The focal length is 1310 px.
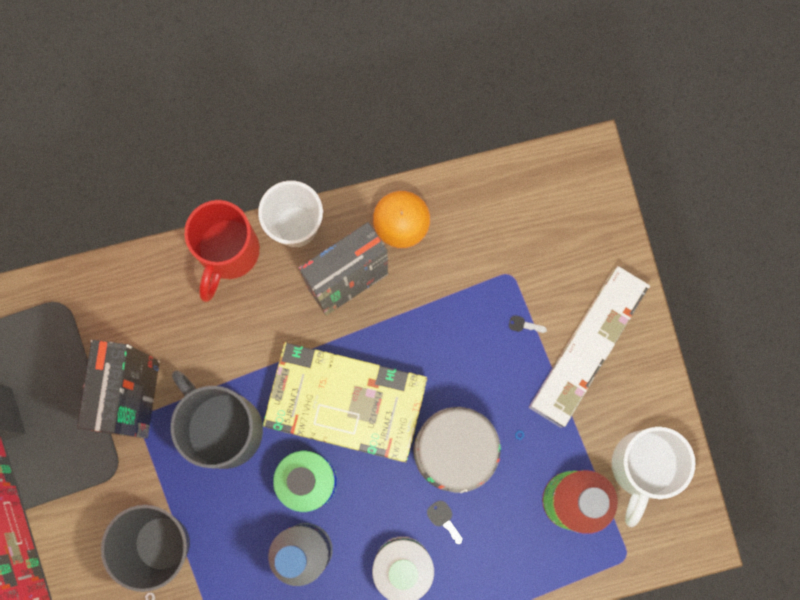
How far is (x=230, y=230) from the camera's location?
1.54 meters

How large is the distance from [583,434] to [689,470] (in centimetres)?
13.5

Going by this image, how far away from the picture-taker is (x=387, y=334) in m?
1.53

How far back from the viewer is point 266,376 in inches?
59.79

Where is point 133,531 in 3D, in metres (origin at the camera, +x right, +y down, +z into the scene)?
(-0.298, 0.259, 1.467)

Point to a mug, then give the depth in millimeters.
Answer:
[214,426], 1507 millimeters

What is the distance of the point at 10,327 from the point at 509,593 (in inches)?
25.58

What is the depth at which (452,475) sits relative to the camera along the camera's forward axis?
1.36 meters

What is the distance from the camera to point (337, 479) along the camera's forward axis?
1503 mm

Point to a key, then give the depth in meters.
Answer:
[523,324], 1.525 meters

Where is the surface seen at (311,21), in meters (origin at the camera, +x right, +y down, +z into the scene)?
(-0.154, -0.486, 2.286)

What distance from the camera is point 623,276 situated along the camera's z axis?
4.918 feet

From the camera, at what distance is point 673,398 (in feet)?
4.98

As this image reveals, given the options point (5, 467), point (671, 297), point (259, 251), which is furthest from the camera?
point (671, 297)

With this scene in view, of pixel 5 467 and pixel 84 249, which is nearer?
pixel 5 467

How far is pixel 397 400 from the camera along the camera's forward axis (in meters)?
1.45

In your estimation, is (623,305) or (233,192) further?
(233,192)

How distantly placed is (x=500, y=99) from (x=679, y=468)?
0.96 metres

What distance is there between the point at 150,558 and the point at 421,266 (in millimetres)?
456
